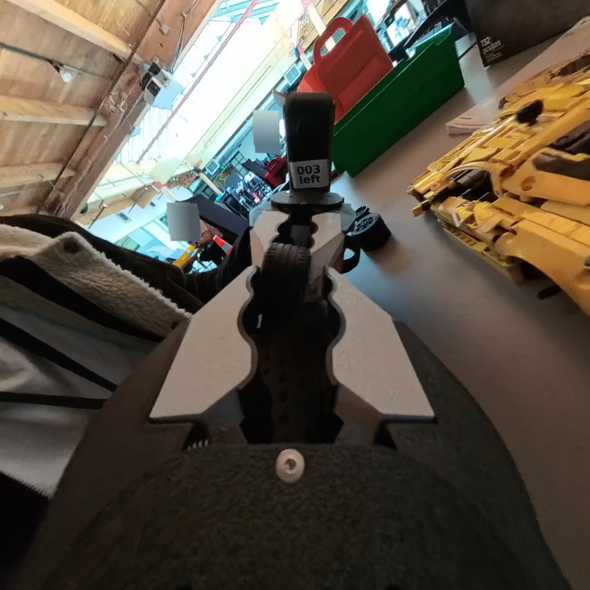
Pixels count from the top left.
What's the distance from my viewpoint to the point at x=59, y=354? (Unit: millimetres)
The camera is 248 mm from the point at x=59, y=354.
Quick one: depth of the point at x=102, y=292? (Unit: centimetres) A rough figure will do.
The camera is 28 cm from the point at x=102, y=292.
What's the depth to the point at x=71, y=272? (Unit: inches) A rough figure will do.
The depth is 11 in.
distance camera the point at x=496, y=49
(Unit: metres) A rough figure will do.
0.44 m, roughly.
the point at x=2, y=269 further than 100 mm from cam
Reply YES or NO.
YES
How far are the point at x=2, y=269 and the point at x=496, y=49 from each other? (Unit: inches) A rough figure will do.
About 31 in.
